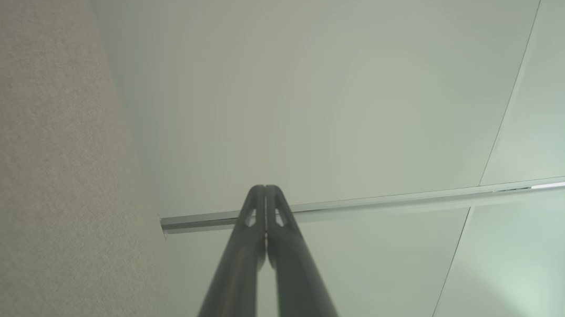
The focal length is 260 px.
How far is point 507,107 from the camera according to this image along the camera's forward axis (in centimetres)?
49.8

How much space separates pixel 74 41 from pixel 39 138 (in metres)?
0.108

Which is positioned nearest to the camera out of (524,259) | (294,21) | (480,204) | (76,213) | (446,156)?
(76,213)

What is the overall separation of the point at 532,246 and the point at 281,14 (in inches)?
34.90

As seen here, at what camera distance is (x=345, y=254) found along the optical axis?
2.186ft

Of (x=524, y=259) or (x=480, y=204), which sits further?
(x=524, y=259)

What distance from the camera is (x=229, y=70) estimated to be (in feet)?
1.460

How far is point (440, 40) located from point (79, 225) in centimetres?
55.7

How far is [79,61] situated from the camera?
8.93 inches

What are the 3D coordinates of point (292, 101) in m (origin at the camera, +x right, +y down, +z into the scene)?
(0.017, -0.099, 0.447)

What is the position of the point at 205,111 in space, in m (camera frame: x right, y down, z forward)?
(-0.146, -0.089, 0.482)

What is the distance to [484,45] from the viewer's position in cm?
43.7

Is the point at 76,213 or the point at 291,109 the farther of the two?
the point at 291,109

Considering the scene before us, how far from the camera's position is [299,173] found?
1.701ft

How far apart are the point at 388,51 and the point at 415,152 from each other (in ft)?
0.647

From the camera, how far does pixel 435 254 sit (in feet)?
2.285

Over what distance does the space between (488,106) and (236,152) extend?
483 millimetres

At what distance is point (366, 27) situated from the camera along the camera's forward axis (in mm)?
432

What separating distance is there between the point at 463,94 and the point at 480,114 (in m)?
0.062

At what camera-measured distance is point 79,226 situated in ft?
0.668

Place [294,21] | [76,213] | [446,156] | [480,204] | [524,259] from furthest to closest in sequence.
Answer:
[524,259] > [480,204] > [446,156] > [294,21] > [76,213]

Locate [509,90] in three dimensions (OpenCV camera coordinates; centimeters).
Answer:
(42.0, -12.6, 48.0)

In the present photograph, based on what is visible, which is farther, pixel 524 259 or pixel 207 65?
pixel 524 259
